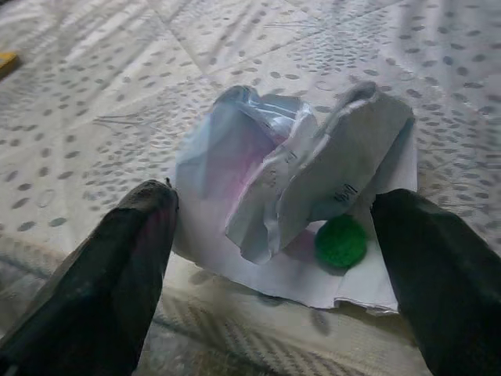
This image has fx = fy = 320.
Query: Any idea how wide the small green ball at (340, 242) is in inches? Tell me briefly.
Result: The small green ball at (340, 242): about 0.7 inches.
Query: Estimate how far from the lens the crumpled white wrapper at (258, 149) is. Use inches. Tell me briefly.
Result: I'd say 4.2 inches.
